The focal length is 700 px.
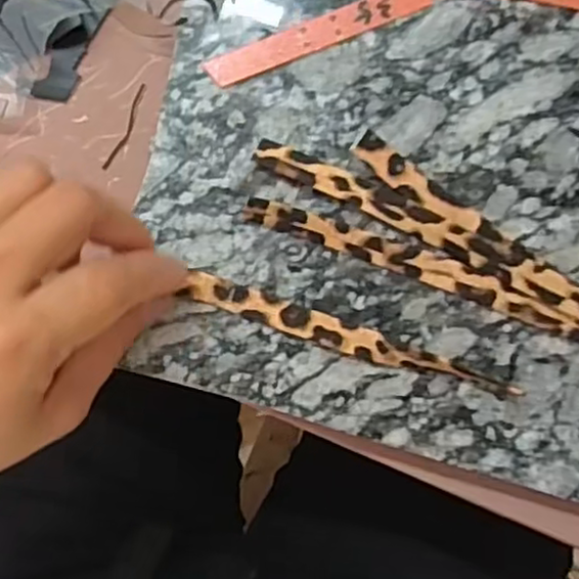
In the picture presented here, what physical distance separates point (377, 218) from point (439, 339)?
0.165 ft

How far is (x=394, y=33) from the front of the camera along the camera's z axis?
27.5 cm

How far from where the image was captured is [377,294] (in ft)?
0.903

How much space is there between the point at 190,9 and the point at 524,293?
0.532 ft

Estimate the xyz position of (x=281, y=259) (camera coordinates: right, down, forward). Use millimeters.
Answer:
(-5, -11, 274)

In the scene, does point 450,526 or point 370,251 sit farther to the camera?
point 450,526

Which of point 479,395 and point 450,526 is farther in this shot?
point 450,526

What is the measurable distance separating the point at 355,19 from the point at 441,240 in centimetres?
8.8

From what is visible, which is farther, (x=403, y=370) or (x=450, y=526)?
(x=450, y=526)

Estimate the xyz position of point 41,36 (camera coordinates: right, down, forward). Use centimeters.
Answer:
(-9.9, -10.0, 26.8)

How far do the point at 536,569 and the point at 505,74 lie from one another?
0.290 m

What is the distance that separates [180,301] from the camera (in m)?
0.270

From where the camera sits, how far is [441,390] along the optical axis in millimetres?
275

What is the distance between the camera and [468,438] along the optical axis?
276 millimetres

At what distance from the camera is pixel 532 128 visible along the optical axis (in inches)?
10.92

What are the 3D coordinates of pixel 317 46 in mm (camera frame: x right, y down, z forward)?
(8, -90, 274)

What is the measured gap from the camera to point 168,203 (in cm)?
27.2

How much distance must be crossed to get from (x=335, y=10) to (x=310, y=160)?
0.056 metres

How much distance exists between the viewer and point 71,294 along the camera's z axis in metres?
0.202

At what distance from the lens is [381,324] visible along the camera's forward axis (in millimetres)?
275

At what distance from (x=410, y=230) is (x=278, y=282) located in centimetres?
5.1
